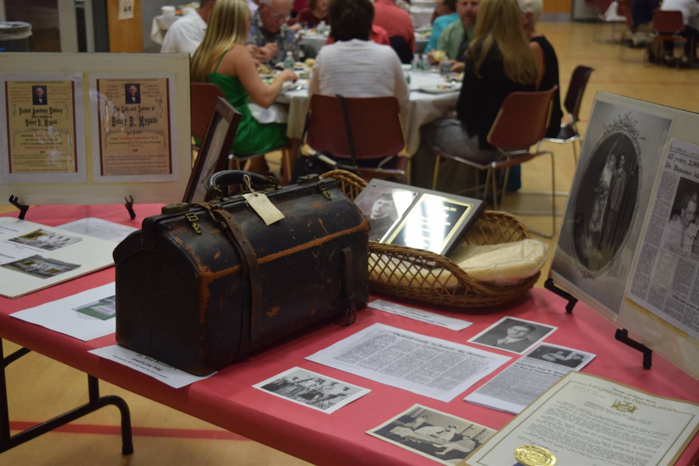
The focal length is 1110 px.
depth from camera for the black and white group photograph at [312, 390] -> 1.545 meters.
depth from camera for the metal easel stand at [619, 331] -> 1.654 meters.
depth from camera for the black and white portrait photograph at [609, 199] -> 1.727 meters.
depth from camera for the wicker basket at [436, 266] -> 1.801 meters.
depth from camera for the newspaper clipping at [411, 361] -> 1.634 meters.
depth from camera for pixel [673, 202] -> 1.583 meters.
